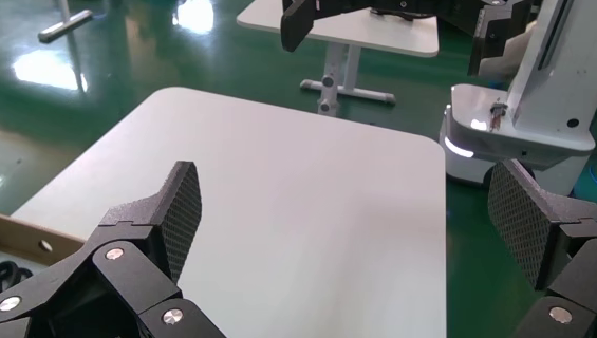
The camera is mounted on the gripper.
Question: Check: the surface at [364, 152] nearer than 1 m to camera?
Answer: yes

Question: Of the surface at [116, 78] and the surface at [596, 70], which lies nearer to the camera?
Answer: surface at [596, 70]

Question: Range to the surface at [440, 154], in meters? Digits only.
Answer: 0.86

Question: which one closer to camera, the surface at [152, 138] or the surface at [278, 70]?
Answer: surface at [152, 138]

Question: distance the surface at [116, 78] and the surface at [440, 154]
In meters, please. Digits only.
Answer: 2.30

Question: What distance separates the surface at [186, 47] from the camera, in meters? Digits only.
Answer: 3.10

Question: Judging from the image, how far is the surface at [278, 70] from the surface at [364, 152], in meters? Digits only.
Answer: 2.17

